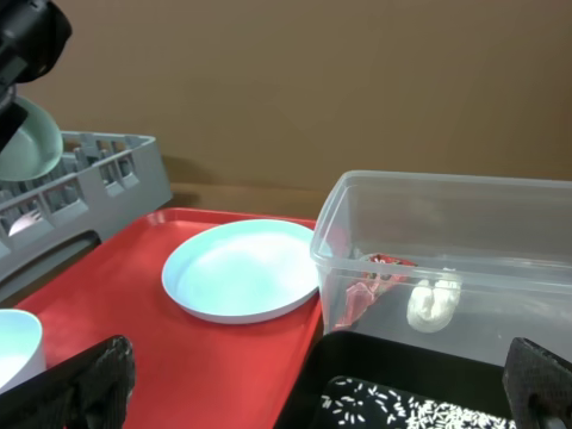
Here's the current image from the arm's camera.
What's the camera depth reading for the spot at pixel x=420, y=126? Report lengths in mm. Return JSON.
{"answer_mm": 550}

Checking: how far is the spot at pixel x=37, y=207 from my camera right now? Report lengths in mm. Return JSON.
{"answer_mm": 460}

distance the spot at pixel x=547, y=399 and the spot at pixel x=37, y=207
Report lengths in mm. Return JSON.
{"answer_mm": 512}

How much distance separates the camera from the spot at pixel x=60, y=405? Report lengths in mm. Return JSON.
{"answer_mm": 72}

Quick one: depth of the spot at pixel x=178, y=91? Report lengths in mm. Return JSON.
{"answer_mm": 647}

